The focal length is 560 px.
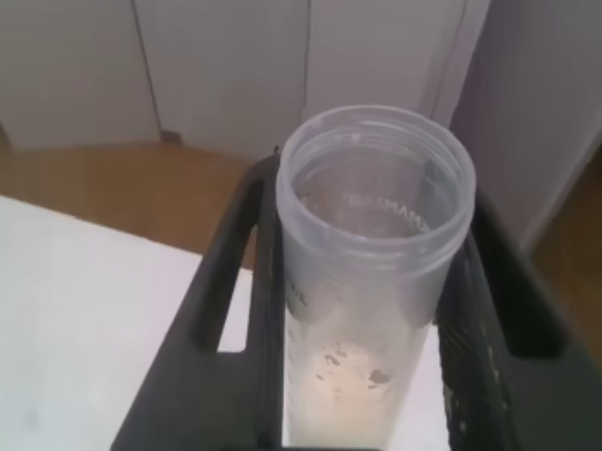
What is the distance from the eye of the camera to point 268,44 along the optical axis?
1196 millimetres

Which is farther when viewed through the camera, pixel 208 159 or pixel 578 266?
pixel 208 159

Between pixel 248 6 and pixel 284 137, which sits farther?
pixel 284 137

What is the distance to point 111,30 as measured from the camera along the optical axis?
1.245 metres

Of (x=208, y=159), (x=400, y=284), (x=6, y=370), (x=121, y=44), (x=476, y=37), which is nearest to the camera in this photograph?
(x=400, y=284)

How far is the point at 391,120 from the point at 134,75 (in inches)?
53.37

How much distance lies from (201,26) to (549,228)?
95.5 centimetres

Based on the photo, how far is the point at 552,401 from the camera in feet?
0.235

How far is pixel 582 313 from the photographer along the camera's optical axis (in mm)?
1243

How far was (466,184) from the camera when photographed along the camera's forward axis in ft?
0.332

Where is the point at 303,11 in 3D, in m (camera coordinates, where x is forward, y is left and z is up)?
(1.113, -0.006, 0.432)

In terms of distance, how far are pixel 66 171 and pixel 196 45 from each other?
20.82 inches

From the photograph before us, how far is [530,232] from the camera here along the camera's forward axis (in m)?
1.169

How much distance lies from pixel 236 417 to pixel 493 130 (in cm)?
114.1

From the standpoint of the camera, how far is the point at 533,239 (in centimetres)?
118.8

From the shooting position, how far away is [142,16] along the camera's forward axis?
1.223 metres

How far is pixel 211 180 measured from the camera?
4.861 feet

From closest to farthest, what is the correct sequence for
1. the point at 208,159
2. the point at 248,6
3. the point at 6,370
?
the point at 6,370
the point at 248,6
the point at 208,159

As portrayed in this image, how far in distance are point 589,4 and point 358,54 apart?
375 mm

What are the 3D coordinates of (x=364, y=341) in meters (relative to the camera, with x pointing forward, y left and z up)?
(0.111, -0.012, -0.023)

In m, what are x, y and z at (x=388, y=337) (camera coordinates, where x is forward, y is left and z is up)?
(0.111, -0.017, -0.022)

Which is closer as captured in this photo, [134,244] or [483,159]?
[134,244]

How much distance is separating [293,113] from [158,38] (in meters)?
0.352
